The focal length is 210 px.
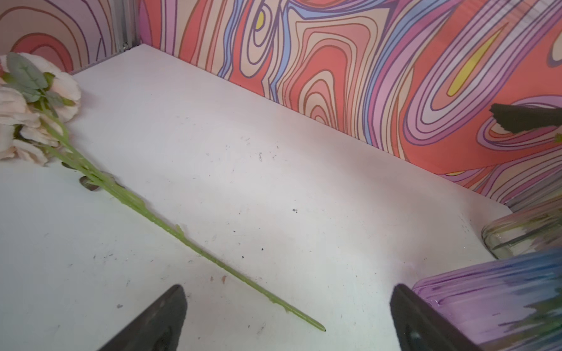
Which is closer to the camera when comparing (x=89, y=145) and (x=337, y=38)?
(x=89, y=145)

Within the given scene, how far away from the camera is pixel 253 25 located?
471mm

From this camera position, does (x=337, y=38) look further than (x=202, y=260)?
Yes

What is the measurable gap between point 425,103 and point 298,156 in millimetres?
383

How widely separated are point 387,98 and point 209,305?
0.562 metres

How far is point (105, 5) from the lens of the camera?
434mm

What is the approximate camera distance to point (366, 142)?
0.610 meters

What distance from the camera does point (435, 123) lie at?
0.558 meters

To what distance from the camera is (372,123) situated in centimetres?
57.5

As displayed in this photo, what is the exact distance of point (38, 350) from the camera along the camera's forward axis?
15.3 centimetres

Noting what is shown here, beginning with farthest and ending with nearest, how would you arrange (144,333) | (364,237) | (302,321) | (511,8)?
1. (511,8)
2. (364,237)
3. (302,321)
4. (144,333)

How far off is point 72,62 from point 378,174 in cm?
64.6

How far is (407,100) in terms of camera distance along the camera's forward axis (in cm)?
53.0

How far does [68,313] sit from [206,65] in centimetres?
50.5

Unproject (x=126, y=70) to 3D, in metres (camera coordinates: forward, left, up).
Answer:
(0.392, 0.277, 0.176)

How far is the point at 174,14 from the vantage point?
1.557ft

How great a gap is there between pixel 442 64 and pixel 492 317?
1.615 feet

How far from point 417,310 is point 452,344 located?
1.4cm

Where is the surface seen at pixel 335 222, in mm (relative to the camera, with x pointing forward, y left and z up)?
(336, -89, -71)

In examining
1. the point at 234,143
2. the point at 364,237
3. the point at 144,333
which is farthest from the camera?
the point at 234,143

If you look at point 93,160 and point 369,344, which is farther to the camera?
point 93,160

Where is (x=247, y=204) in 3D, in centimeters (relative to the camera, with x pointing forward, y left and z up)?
(29.6, 4.6, -3.8)

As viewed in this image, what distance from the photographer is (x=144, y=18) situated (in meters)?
0.485
